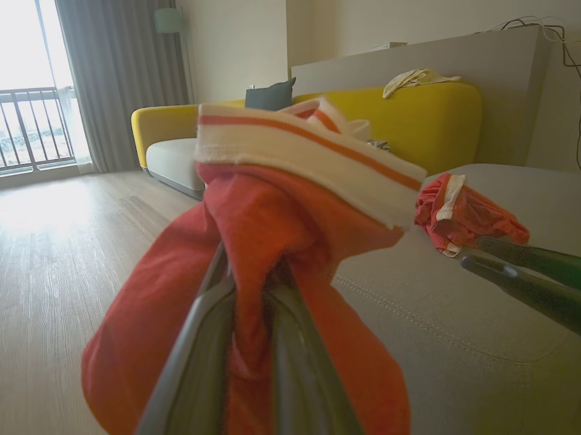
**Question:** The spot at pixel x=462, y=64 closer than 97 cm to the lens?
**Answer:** No

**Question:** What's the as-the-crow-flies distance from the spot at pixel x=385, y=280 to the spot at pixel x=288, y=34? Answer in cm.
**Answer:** 202 cm

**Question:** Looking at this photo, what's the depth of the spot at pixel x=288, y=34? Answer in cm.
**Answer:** 198 cm

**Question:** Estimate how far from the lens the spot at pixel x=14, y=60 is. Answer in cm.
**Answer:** 228 cm

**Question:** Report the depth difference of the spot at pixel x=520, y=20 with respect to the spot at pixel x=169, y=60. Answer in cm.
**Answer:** -163 cm

